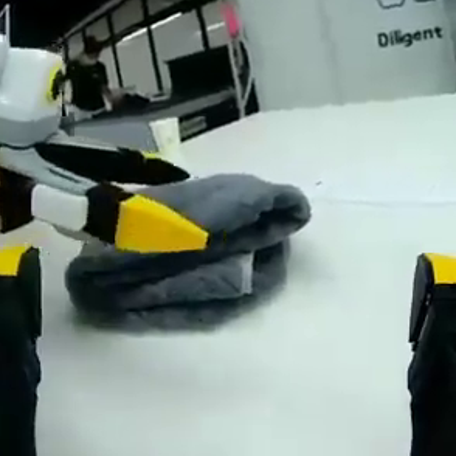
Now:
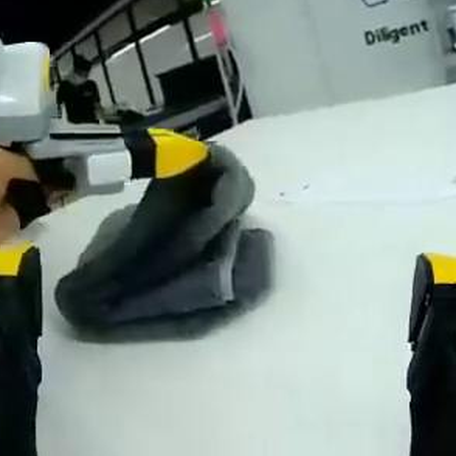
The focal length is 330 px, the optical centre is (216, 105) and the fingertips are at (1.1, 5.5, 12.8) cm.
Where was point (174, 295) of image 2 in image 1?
[187, 285]
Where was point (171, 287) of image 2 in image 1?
[184, 277]
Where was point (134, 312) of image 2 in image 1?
[145, 299]
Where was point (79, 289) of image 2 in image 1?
[88, 273]
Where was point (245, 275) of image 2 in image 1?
[258, 268]
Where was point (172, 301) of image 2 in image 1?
[185, 290]
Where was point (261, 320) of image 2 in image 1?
[273, 314]
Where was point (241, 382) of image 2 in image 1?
[252, 378]
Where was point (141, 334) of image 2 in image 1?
[152, 322]
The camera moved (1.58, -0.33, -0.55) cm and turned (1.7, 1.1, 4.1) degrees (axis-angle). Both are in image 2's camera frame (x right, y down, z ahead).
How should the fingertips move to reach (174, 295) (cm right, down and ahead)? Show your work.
In image 1: (187, 285)
Lens distortion: too large to triangulate
Estimated depth ~ 21.5 cm
Right of the camera ~ -3.2 cm
Down from the camera ~ 14.2 cm
Offset = (right, down, depth) - fingertips = (-3.2, 14.2, 21.5) - (1.1, 5.5, 12.8) = (-4.3, 8.7, 8.7) cm
Would the fingertips close on that exact spot? no
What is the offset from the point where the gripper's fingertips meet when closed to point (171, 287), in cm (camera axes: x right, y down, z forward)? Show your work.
In image 1: (184, 277)
Lens distortion: too large to triangulate
Estimated depth ~ 21.8 cm
Right of the camera ~ -3.4 cm
Down from the camera ~ 13.6 cm
Offset = (right, down, depth) - fingertips = (-3.4, 13.6, 21.8) - (1.1, 5.5, 12.8) = (-4.5, 8.1, 9.0) cm
Would the fingertips close on that exact spot? no
